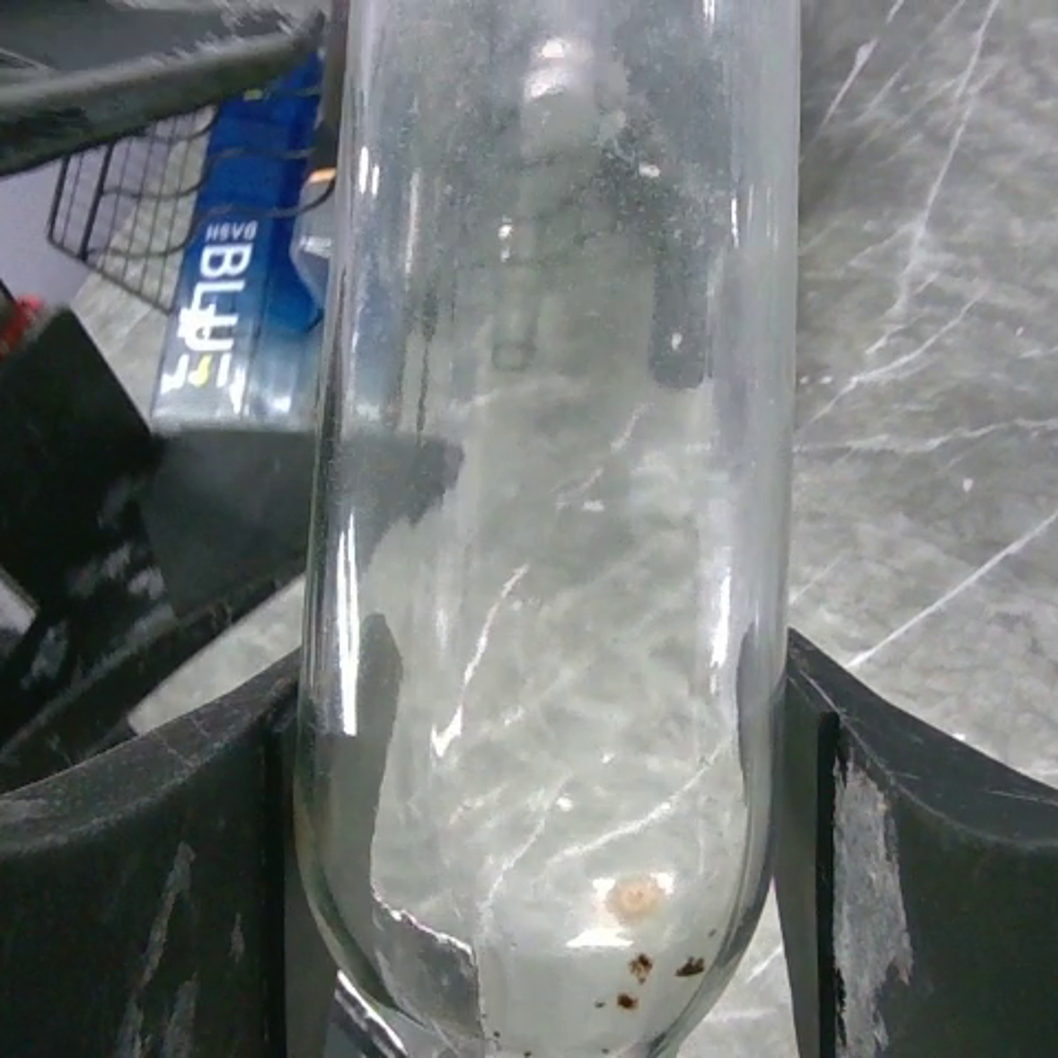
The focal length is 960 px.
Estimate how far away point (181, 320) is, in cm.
54.2
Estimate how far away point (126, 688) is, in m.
0.189
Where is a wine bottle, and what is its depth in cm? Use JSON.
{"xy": [547, 439], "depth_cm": 11.3}
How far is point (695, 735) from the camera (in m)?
0.113
